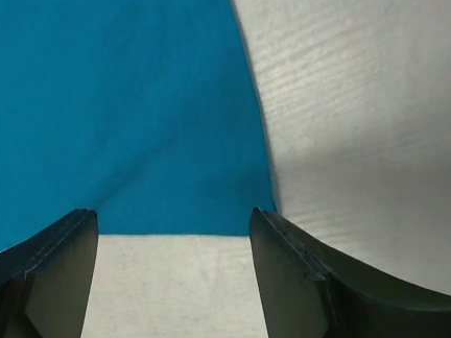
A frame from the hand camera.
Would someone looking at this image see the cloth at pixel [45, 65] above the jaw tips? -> Yes.
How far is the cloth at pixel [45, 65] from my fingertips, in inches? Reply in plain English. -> Distance from the claw tips to the cloth at pixel [45, 65] is estimated at 5.5 in.
